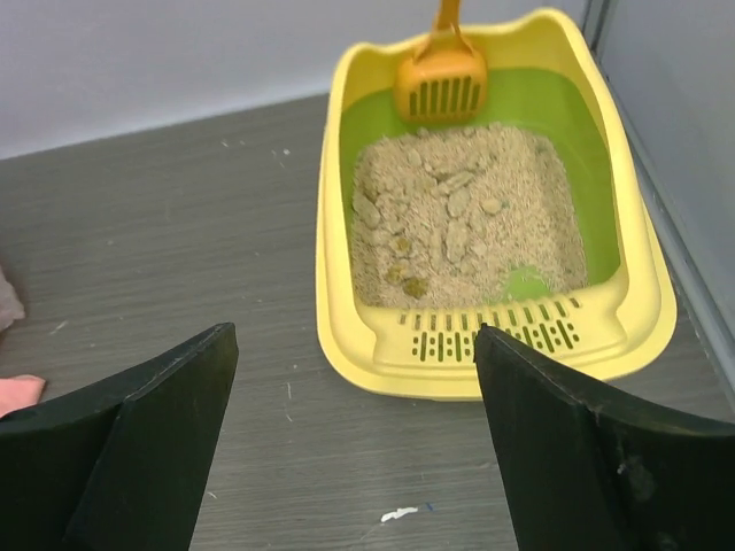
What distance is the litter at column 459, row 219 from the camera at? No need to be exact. 48cm
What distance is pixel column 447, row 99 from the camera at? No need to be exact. 48cm
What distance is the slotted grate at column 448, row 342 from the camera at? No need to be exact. 34cm
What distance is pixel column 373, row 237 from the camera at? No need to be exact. 48cm
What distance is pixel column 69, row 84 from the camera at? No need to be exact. 65cm
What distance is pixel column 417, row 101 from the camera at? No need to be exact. 48cm
